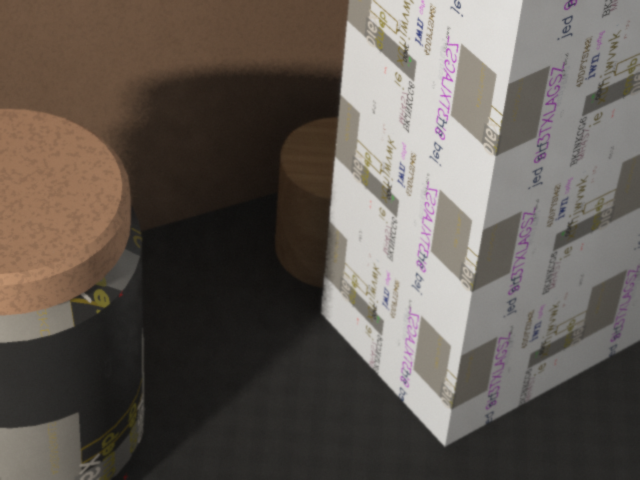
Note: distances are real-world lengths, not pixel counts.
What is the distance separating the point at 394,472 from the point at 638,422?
0.264ft

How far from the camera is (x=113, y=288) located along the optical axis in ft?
1.551

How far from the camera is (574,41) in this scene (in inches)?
17.96

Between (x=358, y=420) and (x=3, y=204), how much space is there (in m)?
0.147

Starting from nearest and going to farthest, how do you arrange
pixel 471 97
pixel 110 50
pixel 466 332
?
pixel 471 97 < pixel 466 332 < pixel 110 50

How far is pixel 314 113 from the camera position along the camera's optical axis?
61.0cm

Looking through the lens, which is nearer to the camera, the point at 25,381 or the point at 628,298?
the point at 25,381

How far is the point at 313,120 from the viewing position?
0.612 meters

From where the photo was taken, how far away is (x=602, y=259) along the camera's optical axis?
53.8cm

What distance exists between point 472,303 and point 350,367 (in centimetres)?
7.7

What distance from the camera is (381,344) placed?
56.2 centimetres

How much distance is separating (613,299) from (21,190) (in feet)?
0.632

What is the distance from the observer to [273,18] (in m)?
0.572

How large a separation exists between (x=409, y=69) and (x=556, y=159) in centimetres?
4.6

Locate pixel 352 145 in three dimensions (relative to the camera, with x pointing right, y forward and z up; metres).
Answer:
(0.009, 0.528, 0.028)

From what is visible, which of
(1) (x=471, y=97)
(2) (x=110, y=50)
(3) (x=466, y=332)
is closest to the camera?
(1) (x=471, y=97)

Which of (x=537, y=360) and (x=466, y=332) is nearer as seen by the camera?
(x=466, y=332)

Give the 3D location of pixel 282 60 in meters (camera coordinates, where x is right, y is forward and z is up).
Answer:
(-0.012, 0.586, 0.058)

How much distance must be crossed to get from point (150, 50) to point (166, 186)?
0.197 ft

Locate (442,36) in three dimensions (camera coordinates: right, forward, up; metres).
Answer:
(0.032, 0.467, 0.052)

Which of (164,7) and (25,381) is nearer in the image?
(25,381)

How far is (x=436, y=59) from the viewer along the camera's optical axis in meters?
0.473

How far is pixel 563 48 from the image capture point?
0.455m
